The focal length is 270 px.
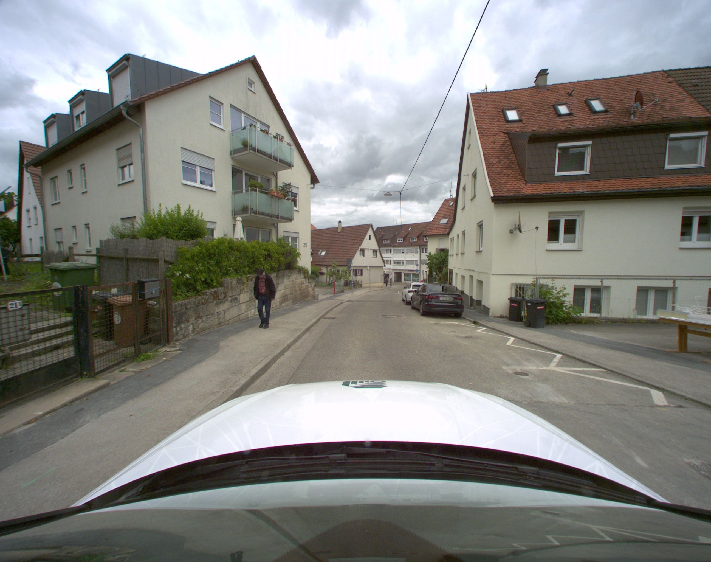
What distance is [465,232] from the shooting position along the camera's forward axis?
647 inches

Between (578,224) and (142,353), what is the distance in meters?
14.0

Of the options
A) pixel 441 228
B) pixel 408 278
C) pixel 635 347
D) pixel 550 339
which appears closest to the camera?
pixel 635 347

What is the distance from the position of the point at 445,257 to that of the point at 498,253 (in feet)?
67.0

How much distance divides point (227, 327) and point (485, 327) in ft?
26.8

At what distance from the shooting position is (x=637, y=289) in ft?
33.4

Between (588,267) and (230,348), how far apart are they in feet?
41.1

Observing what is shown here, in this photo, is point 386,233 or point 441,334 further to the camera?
point 386,233

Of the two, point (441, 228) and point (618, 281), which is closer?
point (618, 281)

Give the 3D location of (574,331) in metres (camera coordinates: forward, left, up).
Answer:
(7.62, -6.12, -1.46)

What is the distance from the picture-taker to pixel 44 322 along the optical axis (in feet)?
16.9

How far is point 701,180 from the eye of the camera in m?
9.23

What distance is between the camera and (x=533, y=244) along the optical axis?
34.7 ft

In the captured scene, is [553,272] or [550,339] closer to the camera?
[550,339]

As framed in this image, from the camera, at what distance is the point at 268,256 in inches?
419

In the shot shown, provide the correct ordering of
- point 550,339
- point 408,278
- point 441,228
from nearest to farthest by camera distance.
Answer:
point 550,339, point 441,228, point 408,278

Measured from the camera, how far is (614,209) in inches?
391

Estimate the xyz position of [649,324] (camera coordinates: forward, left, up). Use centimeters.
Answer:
(796, -867, -133)

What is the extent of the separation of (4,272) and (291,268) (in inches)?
423

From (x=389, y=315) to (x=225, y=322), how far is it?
659 centimetres

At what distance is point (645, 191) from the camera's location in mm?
9338

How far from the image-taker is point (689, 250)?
9.58 meters

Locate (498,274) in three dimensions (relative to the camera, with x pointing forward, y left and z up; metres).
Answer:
(10.90, -5.67, 0.22)
